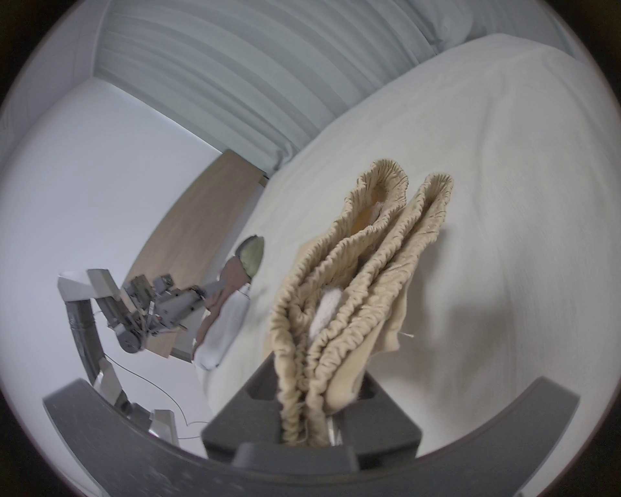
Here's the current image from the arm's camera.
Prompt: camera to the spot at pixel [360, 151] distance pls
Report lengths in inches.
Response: 15.5

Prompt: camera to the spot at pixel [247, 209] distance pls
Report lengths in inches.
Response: 47.6

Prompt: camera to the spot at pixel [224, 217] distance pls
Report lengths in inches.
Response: 42.2

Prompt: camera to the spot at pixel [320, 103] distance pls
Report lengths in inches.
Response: 33.6

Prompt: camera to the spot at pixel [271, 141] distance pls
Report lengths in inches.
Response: 44.6

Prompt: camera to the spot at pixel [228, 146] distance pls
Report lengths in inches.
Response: 45.6

